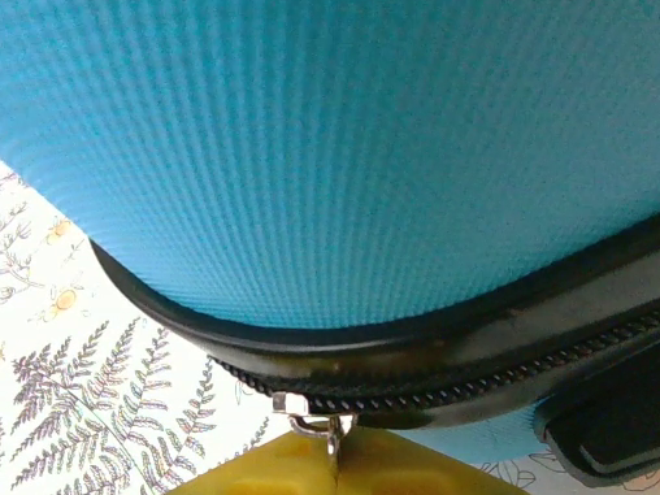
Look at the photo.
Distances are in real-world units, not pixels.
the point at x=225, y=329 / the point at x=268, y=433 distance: 123 mm
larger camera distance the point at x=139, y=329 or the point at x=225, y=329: The point at x=139, y=329
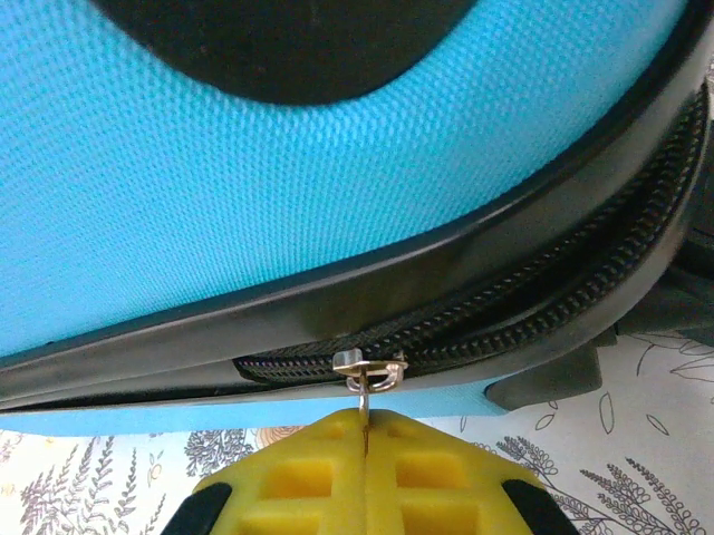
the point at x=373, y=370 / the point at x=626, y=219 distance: 47 mm
